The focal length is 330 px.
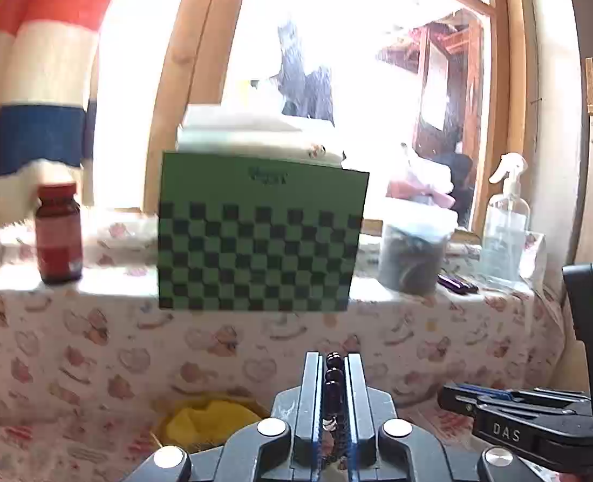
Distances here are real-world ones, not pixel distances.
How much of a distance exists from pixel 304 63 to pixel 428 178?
18.36 inches

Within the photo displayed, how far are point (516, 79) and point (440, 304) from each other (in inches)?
19.34

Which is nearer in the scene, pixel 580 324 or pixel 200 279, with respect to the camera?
pixel 580 324

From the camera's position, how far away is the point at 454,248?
497mm

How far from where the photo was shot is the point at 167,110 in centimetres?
40.4

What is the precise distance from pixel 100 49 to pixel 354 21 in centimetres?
69.0

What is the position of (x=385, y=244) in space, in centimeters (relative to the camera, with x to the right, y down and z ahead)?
(10.9, 0.4, 39.7)

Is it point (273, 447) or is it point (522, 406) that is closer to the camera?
point (273, 447)

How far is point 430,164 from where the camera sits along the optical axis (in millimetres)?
548

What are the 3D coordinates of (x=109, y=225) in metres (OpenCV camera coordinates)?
(-0.237, -0.024, 0.371)

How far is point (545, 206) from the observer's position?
1.546 feet

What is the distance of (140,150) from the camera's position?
1.399 feet

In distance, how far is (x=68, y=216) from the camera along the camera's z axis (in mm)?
279

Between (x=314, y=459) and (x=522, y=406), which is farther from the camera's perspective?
(x=522, y=406)

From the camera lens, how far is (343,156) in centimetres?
30.8

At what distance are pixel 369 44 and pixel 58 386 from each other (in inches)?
39.46

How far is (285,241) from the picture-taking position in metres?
0.277
